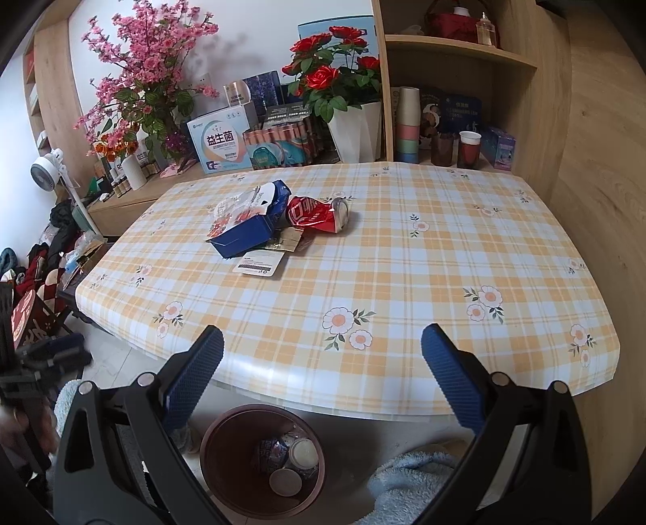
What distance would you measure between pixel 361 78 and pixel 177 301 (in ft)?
2.061

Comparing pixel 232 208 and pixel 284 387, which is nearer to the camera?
pixel 284 387

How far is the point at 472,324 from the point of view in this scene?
0.264m

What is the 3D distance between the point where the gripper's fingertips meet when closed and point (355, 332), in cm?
17.1

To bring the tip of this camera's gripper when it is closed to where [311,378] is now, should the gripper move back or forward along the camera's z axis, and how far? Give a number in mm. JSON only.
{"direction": "forward", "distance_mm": 124}

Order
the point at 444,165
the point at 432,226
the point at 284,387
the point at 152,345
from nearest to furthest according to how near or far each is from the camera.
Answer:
1. the point at 284,387
2. the point at 152,345
3. the point at 432,226
4. the point at 444,165

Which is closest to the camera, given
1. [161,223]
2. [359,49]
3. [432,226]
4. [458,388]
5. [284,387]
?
[458,388]

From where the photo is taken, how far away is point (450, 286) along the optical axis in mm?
312

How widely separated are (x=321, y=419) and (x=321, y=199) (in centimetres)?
60.4

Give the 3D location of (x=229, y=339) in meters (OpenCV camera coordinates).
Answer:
(-0.124, 0.106, 0.300)

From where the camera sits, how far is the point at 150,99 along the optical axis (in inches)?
28.36

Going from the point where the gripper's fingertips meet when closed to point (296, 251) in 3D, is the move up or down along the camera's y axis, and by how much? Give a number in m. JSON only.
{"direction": "up", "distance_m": 0.048}

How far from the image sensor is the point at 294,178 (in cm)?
62.9

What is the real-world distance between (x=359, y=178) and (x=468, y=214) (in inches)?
10.66

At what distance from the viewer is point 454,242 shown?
37.4 centimetres

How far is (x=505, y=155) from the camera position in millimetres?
572

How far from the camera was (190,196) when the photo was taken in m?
0.679

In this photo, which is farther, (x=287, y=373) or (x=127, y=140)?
(x=127, y=140)

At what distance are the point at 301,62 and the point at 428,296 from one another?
588 millimetres

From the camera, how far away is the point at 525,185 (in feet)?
1.613

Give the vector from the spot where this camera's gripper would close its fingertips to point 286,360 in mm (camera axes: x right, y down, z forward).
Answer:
(-44, 82, 141)

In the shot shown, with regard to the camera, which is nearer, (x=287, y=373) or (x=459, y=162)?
(x=287, y=373)

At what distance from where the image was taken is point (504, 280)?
299mm

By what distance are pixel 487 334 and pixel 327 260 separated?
255 millimetres

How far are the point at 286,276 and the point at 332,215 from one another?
119mm

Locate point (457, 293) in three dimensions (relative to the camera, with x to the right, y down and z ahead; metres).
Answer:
(0.181, 0.047, 0.301)

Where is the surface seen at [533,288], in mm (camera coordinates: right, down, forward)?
(319, 46, 275)
